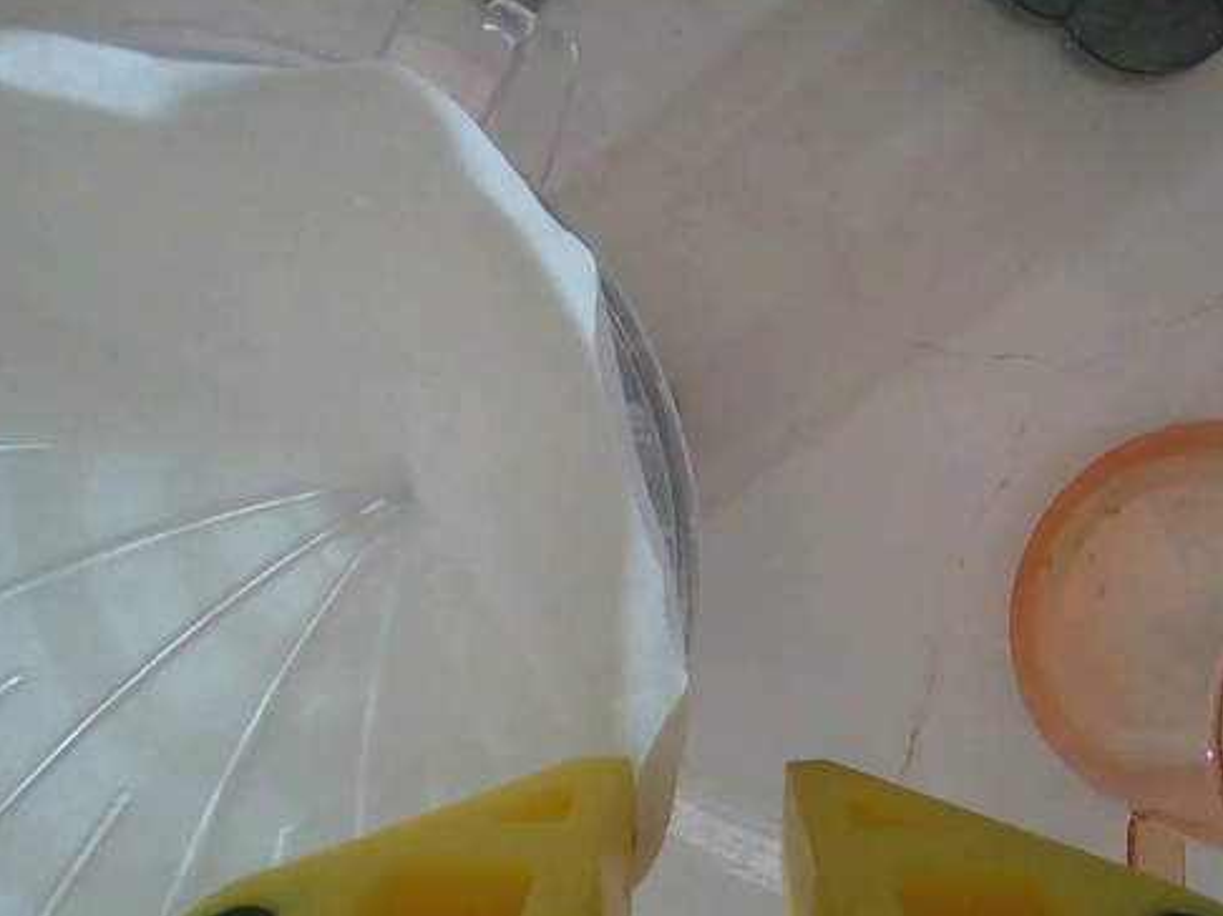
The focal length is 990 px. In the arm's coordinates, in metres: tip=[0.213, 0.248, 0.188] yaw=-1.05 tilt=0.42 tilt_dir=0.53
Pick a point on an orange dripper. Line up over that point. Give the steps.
Orange dripper: pixel (1206, 630)
Going straight down, the gripper lands at: (709, 546)
Error right in the picture ≈ 0.134 m
Error up in the picture ≈ -0.023 m
Picture right, in the arm's axes = (cos(yaw), sin(yaw)) = (cos(-1.05), sin(-1.05)) = (0.498, -0.867)
Picture up, in the arm's axes = (-sin(yaw), cos(yaw)) = (0.867, 0.498)
Move = error right × picture right + error up × picture up = 0.134 × (0.498, -0.867) + (-0.023) × (0.867, 0.498) = (0.047, -0.128) m
Goal = tip + move = (0.213, 0.248) + (0.047, -0.128) = (0.260, 0.120) m
Distance to move = √(0.047² + (-0.128)²) = 0.136 m
Lined up already (within 0.02 m)? 0.136 ≥ 0.02, so no
